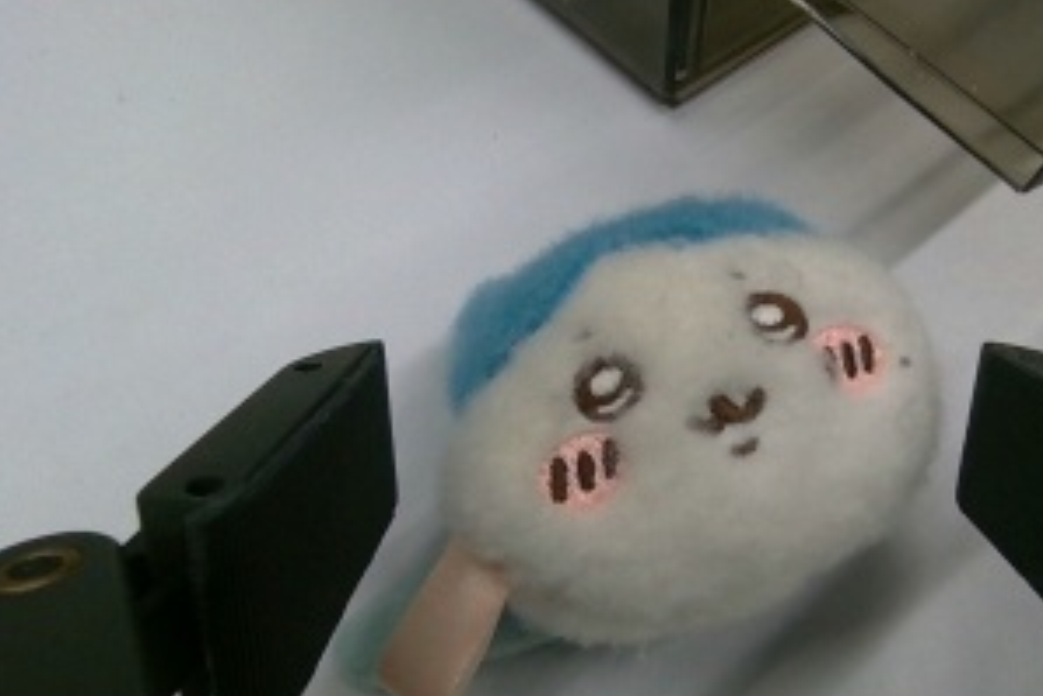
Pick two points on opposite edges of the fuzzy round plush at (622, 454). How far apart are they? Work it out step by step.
Actual size ≈ 4.9 cm
Edge pixels: (555, 248), (681, 630)
Size in pixels = sqrt((681 - 555)^2 + (630 - 248)^2) = 402 px
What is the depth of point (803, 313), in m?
0.09
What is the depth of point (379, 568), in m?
0.11
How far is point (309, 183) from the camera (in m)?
0.14
